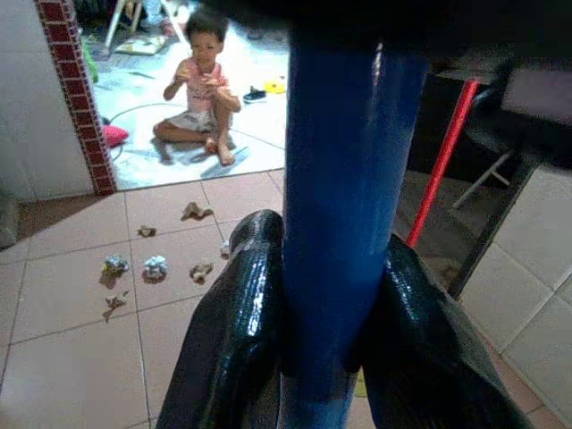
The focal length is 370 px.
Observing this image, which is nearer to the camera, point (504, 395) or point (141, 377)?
point (504, 395)

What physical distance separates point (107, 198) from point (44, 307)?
41.7 centimetres

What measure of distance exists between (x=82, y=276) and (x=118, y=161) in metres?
0.54

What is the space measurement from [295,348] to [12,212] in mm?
1279

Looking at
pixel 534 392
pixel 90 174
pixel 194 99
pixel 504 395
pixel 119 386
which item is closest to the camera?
pixel 504 395

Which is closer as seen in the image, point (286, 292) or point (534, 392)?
point (286, 292)

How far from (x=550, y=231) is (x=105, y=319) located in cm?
109.1

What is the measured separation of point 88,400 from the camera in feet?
2.49

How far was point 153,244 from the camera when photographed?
107.5 cm

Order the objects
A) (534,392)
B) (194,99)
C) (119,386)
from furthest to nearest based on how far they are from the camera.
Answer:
1. (194,99)
2. (534,392)
3. (119,386)

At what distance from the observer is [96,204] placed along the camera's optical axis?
117.3 centimetres

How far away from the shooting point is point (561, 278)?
0.82 metres

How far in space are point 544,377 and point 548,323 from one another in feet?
0.45

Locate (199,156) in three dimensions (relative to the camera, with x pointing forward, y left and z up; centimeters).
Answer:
(144.9, 34.7, 23.5)

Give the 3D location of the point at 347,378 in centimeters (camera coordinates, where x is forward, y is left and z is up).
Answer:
(7.5, -1.3, -3.4)

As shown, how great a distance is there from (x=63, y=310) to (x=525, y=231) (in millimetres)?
1167

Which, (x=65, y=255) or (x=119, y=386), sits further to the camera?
(x=65, y=255)

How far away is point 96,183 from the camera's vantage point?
1194 mm

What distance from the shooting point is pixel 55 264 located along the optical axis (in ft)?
3.24

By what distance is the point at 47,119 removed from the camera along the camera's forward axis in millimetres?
1041

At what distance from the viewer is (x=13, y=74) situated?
956 millimetres

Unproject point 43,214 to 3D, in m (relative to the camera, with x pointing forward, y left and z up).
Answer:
(1.112, 0.753, 0.001)

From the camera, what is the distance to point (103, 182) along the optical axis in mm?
1204
